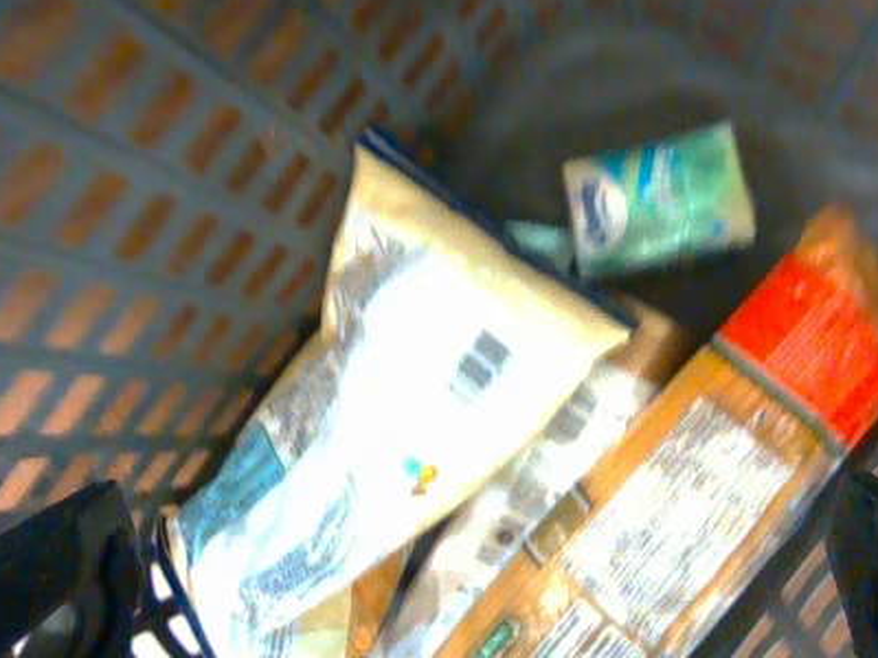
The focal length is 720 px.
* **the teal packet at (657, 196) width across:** 2.9 inches
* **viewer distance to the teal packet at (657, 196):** 12.0 inches
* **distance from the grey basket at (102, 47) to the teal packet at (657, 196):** 8.4 inches
